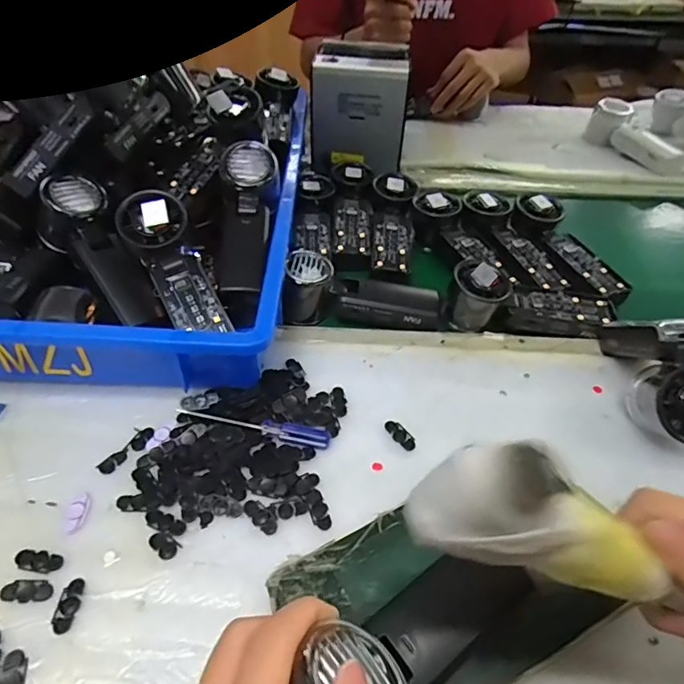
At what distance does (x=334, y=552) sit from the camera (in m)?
0.299

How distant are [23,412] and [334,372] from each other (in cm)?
25.4

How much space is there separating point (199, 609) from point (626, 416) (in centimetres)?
34.6

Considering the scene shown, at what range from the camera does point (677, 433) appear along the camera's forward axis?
346mm

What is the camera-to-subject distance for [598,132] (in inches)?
31.42

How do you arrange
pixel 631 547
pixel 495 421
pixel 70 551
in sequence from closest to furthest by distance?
1. pixel 631 547
2. pixel 70 551
3. pixel 495 421

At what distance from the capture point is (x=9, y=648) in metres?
0.276

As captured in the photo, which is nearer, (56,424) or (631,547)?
(631,547)

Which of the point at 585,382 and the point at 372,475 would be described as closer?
the point at 372,475

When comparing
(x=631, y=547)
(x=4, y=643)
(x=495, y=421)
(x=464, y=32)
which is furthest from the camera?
(x=464, y=32)

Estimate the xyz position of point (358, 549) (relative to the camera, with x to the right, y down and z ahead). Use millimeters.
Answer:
(10, 126, 301)

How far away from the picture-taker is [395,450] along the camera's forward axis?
376 millimetres

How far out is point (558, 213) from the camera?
576mm

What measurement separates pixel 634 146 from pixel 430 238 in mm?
404

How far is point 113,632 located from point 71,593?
38 mm

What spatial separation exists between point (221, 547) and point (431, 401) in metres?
0.195

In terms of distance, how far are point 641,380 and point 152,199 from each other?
1.447 ft

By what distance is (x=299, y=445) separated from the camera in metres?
0.375

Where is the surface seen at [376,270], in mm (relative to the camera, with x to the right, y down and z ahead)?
(38, -76, 531)

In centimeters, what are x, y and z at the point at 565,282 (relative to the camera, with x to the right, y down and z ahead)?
(23.3, -6.1, 51.4)

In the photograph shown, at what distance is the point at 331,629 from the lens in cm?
21.1

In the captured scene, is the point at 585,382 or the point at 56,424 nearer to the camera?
the point at 56,424

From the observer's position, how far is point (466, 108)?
0.866 metres
